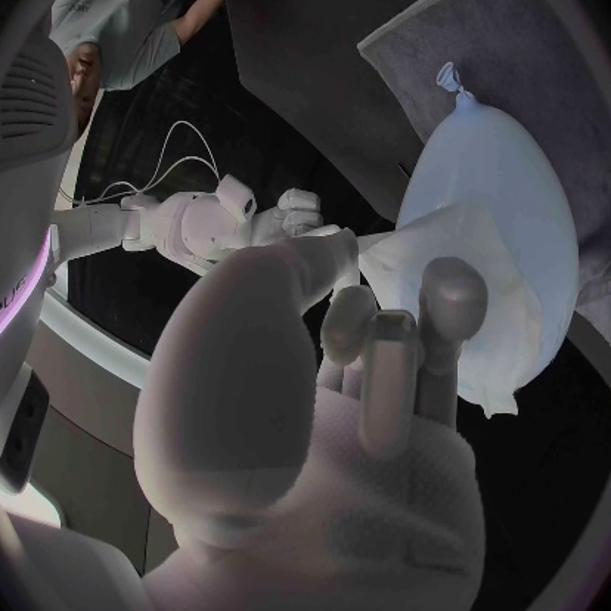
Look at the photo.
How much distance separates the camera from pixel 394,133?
10 inches
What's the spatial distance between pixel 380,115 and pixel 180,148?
40 inches
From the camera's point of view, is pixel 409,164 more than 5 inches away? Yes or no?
yes
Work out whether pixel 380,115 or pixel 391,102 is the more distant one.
pixel 380,115
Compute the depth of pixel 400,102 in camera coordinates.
7 inches
